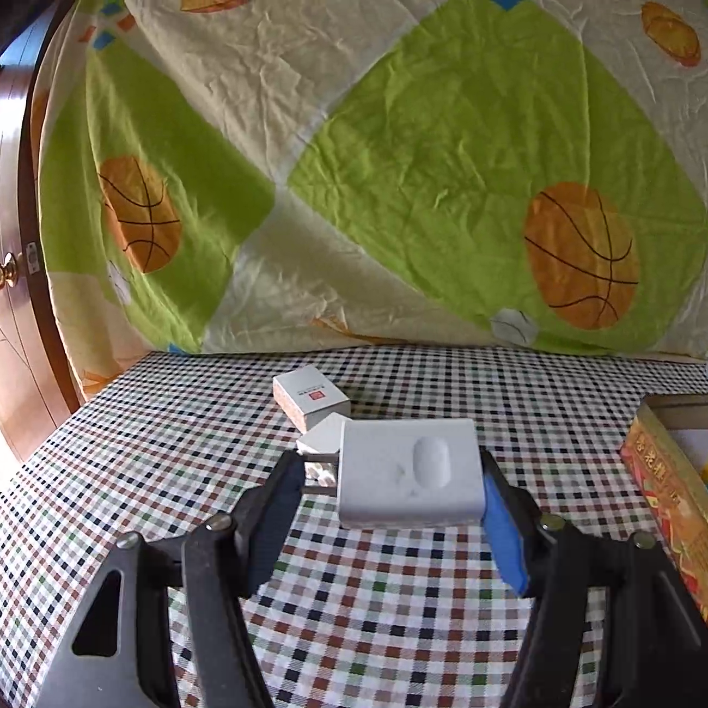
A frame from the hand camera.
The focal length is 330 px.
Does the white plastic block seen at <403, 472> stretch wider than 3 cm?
Yes
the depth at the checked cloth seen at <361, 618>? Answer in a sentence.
The distance from the camera to the checked cloth seen at <361, 618> is 13.1 cm.
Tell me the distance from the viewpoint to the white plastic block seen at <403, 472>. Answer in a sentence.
The camera's distance to the white plastic block seen at <403, 472> comes out to 10.2 cm.
